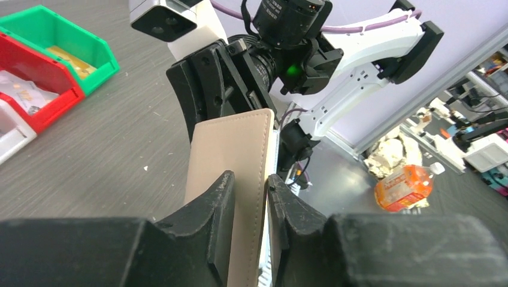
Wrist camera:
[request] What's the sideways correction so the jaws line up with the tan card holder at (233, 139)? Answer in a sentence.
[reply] Relative to the jaws, the side-to-side position of the tan card holder at (233, 139) is 1.0 cm left.
